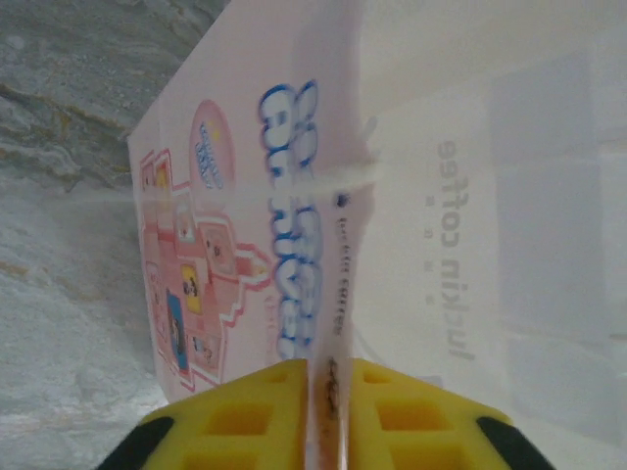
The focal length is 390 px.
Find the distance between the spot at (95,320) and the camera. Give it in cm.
roughly 31.1 centimeters
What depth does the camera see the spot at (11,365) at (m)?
roughly 0.286 meters
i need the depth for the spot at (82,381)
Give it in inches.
roughly 12.1 inches
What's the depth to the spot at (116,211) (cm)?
roughly 31.9 centimeters
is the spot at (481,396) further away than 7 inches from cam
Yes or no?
yes
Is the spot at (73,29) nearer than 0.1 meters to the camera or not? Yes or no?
no
